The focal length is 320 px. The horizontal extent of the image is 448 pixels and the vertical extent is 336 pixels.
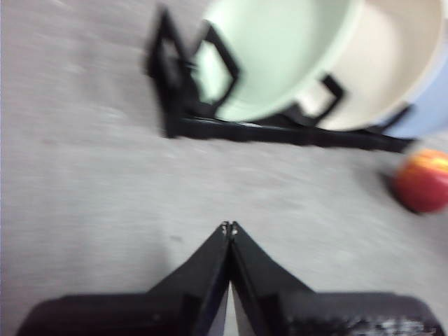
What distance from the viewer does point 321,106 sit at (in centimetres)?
38.7

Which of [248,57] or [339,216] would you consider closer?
[339,216]

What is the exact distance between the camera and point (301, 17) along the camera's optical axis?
30.7 cm

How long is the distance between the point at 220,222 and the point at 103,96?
0.166 metres

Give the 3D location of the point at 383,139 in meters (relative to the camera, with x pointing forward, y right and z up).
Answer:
(0.459, 0.221, 0.042)

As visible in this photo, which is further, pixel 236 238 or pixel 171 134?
pixel 171 134

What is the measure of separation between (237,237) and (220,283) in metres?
0.018

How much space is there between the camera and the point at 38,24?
1.114 feet

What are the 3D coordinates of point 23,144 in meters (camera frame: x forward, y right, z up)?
(0.232, -0.149, 0.017)

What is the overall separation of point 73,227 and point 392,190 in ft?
1.205

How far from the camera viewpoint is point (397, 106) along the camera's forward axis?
329 mm

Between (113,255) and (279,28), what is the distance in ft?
0.864

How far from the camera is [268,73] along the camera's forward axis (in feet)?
1.061

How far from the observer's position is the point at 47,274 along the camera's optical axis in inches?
7.12

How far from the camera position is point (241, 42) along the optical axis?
353 mm

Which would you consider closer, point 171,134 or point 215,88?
point 171,134

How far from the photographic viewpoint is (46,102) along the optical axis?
268 millimetres

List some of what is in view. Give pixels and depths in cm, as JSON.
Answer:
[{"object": "rack", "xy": [280, 129], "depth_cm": 36.7}]
